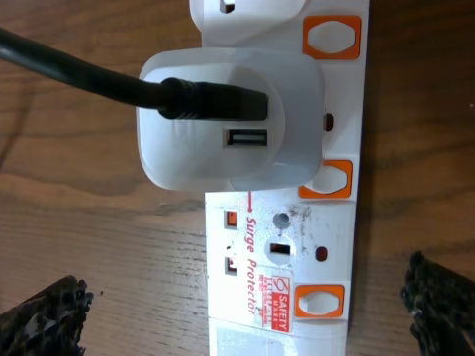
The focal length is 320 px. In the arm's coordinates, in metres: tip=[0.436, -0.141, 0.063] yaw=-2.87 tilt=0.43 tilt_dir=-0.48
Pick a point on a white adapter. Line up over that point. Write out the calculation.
White adapter: pixel (218, 154)
Going straight down, the gripper lands at: (266, 242)
Offset right in the image ≈ -0.009 m
Offset up in the image ≈ 0.040 m
Image right, in the arm's axes = (cos(yaw), sin(yaw)) = (cos(-2.87), sin(-2.87)) = (-0.963, -0.268)
Image up, in the arm's axes = (-sin(yaw), cos(yaw)) = (0.268, -0.963)
Move = offset right · image right + offset up · image up = -0.009 · (-0.963, -0.268) + 0.040 · (0.268, -0.963) = (0.019, -0.036) m
Target = tip + move = (0.436, -0.141) + (0.019, -0.036) = (0.455, -0.177) m
Distance to move = √(0.019² + (-0.036)²) = 0.041 m
Lined up before moving (within 0.02 m)? 0.041 ≥ 0.02, so no
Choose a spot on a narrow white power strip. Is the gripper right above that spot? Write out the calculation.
Narrow white power strip: pixel (279, 231)
Going straight down, the gripper lands at: (266, 242)
Offset right in the image ≈ 0.006 m
Offset up in the image ≈ 0.006 m
Image right, in the arm's axes = (cos(yaw), sin(yaw)) = (cos(-2.87), sin(-2.87)) = (-0.963, -0.268)
Image up, in the arm's axes = (-sin(yaw), cos(yaw)) = (0.268, -0.963)
Move = offset right · image right + offset up · image up = 0.006 · (-0.963, -0.268) + 0.006 · (0.268, -0.963) = (-0.004, -0.007) m
Target = tip + move = (0.436, -0.141) + (-0.004, -0.007) = (0.432, -0.148) m
Distance to move = √((-0.004)² + (-0.007)²) = 0.008 m
Lined up (within 0.02 m)? 0.008 < 0.02, so yes
